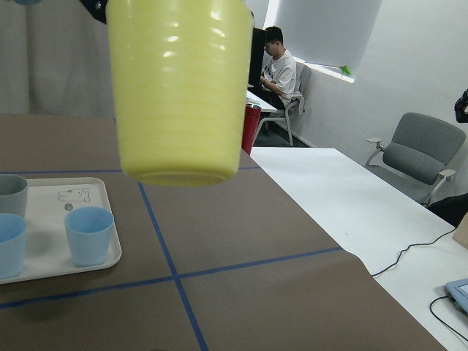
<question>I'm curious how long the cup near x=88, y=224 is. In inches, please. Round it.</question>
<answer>4</answer>
